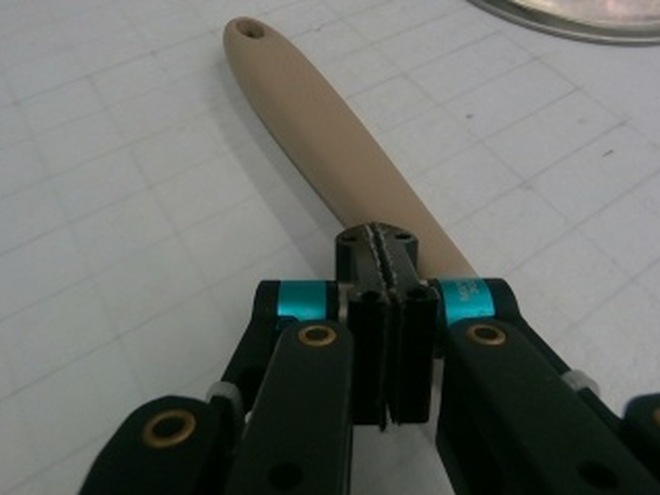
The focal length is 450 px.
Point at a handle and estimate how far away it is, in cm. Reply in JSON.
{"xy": [333, 149], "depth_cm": 10.8}
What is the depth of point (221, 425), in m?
0.06
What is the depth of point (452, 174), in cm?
13.4
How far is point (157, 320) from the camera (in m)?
0.11
